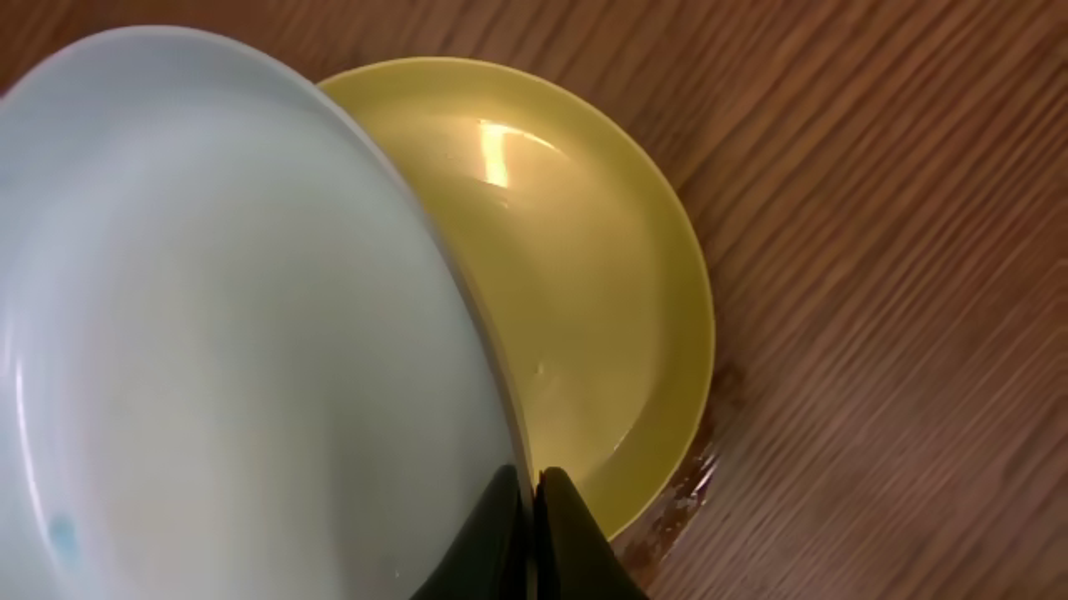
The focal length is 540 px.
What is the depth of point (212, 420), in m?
0.131
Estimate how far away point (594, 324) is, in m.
0.198
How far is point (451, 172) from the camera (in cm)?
19.3
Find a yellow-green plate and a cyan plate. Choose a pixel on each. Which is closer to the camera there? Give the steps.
Yellow-green plate: pixel (584, 284), depth ≈ 19.6 cm
Cyan plate: pixel (219, 335), depth ≈ 12.5 cm
Depths: 12.5 < 19.6
Closer: cyan plate
